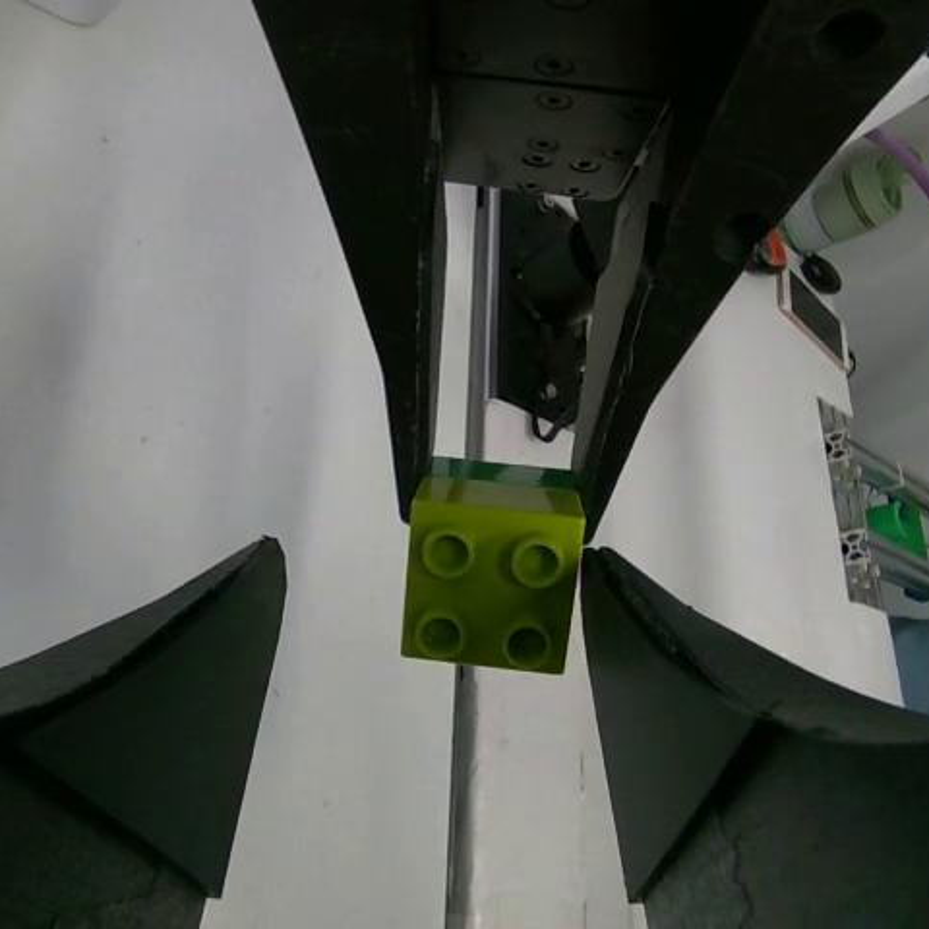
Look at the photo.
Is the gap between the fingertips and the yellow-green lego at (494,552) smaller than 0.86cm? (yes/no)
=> no
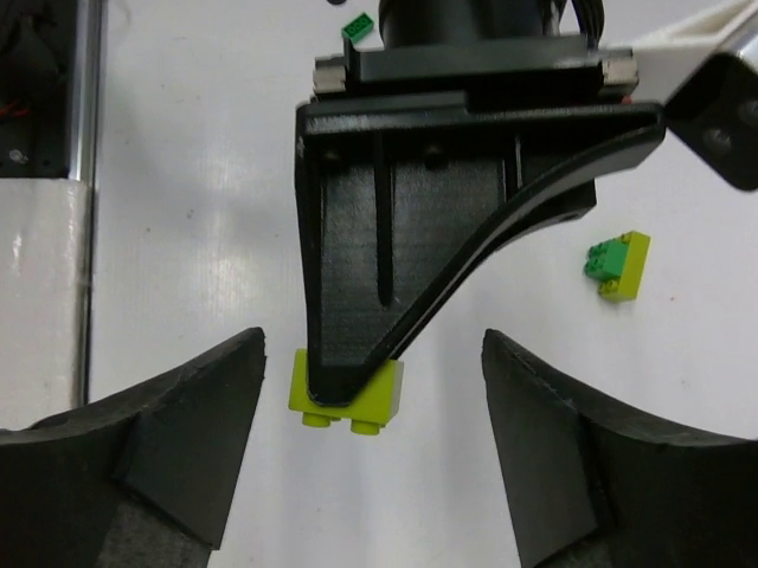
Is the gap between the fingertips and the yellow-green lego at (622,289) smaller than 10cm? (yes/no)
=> no
